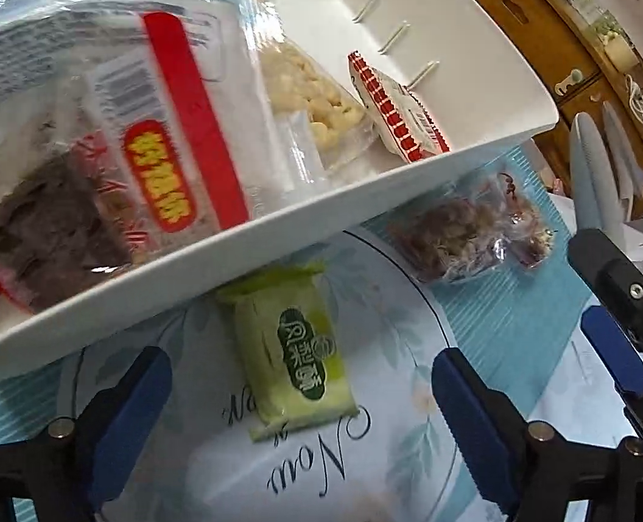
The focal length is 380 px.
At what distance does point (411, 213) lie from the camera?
0.675 ft

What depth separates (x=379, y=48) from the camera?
10.00 inches

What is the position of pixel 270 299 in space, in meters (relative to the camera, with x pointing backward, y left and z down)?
(-0.145, 0.020, 0.015)

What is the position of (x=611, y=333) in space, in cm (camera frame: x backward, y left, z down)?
(-15.1, -15.4, 3.9)

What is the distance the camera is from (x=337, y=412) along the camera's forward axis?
14.7 centimetres

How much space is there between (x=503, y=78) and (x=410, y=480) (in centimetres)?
23.8

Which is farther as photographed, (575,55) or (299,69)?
(575,55)

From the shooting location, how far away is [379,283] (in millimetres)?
188

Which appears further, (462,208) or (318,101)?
(462,208)

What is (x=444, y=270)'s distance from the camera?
18.2 centimetres

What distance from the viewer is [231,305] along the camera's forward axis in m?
0.145

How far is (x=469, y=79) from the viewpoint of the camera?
216mm

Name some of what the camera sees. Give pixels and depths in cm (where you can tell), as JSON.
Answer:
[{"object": "big clear bag", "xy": [80, 95]}, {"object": "round floral mat", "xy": [360, 508], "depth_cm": 14.8}, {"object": "white bin", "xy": [482, 125], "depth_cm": 22.2}]

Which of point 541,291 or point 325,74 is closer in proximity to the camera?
point 325,74

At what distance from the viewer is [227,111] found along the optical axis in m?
0.104

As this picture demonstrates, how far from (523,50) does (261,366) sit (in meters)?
0.958

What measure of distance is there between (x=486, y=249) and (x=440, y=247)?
3.0cm

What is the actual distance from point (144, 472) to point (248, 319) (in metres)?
0.075
